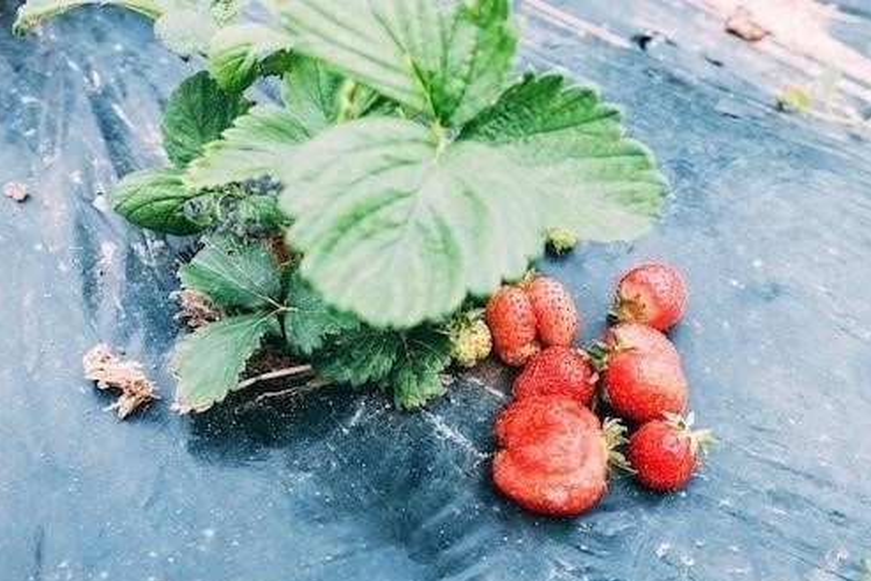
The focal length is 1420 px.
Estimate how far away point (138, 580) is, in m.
0.45
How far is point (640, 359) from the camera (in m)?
0.50
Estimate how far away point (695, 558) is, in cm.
48.3
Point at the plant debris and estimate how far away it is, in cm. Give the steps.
Location: (119, 378)
Edges: (87, 352), (145, 403)
Apparent size = √((145 − 87)² + (403 − 352)²) = 77 px
Physical size ≈ 2.6 cm
Distance = focal length × physical size / apparent size = 1420 × 2.6 / 77 = 47.9 cm
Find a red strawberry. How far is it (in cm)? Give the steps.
Location: (550, 456)
Edges: (516, 399), (585, 509)
Apparent size = √((585 − 516)² + (509 − 399)²) = 130 px
Physical size ≈ 4.3 cm
Distance = focal length × physical size / apparent size = 1420 × 4.3 / 130 = 47.0 cm
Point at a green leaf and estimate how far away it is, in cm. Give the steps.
Location: (407, 219)
Edges: (281, 203), (541, 239)
Apparent size = √((541 − 281)² + (239 − 203)²) = 262 px
Physical size ≈ 7.4 cm
Distance = focal length × physical size / apparent size = 1420 × 7.4 / 262 = 40.1 cm
